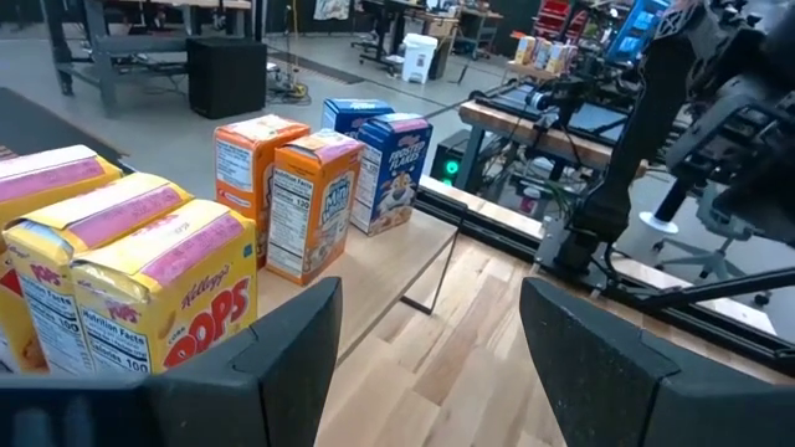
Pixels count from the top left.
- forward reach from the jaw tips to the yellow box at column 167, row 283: 2.1 in
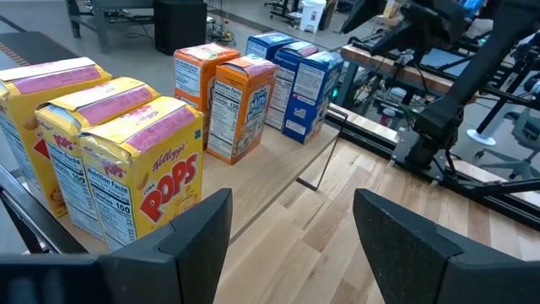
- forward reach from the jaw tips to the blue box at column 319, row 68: 10.9 in
